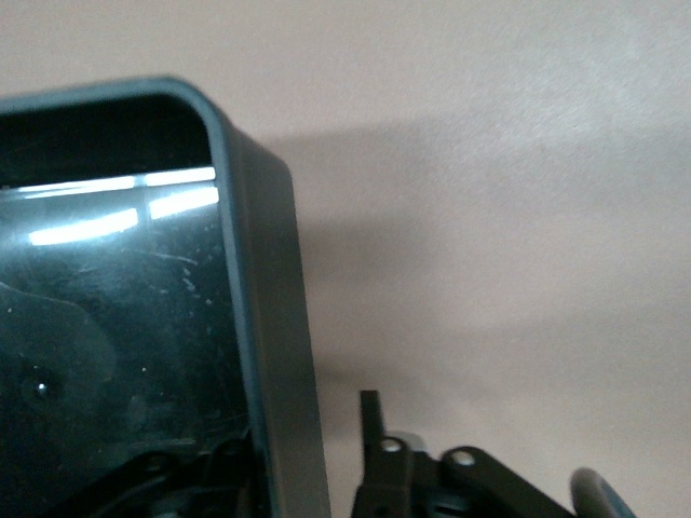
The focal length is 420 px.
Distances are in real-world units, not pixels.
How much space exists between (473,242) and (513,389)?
0.07 metres

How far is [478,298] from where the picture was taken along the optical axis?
0.19m

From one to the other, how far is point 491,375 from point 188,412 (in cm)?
14.1

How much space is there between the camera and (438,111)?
0.17 metres

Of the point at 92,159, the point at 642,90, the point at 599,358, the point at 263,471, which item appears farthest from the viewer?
the point at 599,358

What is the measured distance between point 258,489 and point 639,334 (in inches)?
6.80

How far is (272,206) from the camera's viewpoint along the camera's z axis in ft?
0.42

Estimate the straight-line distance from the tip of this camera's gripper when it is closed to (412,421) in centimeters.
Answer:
5.8

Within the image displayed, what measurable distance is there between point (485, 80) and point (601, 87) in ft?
0.15

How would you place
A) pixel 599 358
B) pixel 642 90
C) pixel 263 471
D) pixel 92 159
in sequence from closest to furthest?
pixel 263 471, pixel 92 159, pixel 642 90, pixel 599 358

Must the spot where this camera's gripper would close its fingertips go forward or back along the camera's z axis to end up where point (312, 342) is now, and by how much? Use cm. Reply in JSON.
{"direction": "forward", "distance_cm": 3.2}

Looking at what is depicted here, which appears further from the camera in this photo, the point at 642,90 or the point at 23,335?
the point at 23,335

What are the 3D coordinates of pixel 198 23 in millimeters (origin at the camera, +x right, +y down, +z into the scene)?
(-64, -102, 177)

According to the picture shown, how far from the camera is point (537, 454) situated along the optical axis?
0.20 meters

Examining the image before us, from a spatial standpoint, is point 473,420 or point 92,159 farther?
point 473,420

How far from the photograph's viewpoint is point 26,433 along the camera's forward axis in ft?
0.65

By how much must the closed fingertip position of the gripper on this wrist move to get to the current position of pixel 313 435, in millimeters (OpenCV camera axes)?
(-3, 12, 6)

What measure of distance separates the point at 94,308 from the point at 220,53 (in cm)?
12.5

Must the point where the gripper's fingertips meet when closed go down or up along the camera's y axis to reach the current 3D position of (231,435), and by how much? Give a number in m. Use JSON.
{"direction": "down", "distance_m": 0.021}

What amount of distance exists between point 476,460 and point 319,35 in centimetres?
16.7

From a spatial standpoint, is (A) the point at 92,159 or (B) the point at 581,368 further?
(B) the point at 581,368

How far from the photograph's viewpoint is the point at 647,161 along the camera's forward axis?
170 mm

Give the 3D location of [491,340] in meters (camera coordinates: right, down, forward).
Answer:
(0.065, 0.036, 0.190)

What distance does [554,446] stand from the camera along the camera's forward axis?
196 millimetres

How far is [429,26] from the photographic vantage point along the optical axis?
17.0 centimetres

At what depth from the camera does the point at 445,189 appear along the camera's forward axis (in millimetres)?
180

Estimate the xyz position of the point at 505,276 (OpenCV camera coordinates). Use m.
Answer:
(0.070, 0.007, 0.184)
